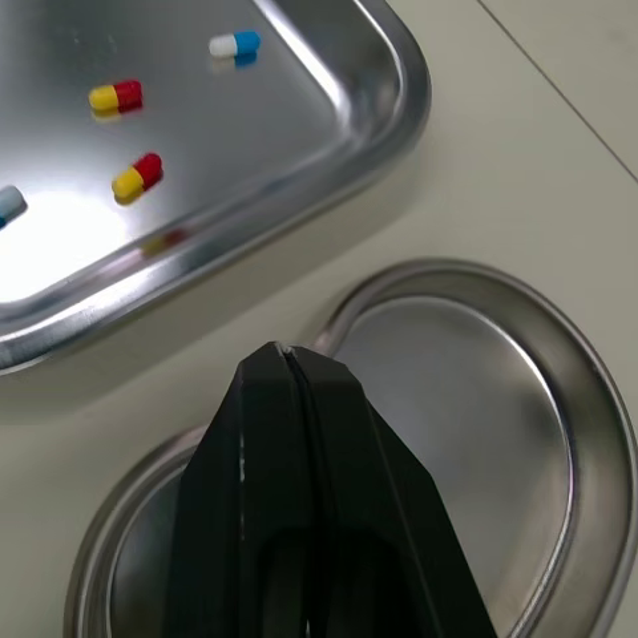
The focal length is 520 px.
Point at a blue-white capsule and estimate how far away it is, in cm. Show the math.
Pixel: (242, 43)
Edges: (209, 48), (260, 41)
Apparent size = sqrt((260 - 209)**2 + (48 - 41)**2) = 51 px
Actual size ~ 2.1 cm
Distance from the camera = focal length * actual size / apparent size = 520 * 2.1 / 51 = 21.4 cm
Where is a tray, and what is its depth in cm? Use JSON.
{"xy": [273, 138], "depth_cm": 19.3}
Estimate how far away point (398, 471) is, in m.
0.067
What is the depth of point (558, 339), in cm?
16.5
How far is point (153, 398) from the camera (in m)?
0.160
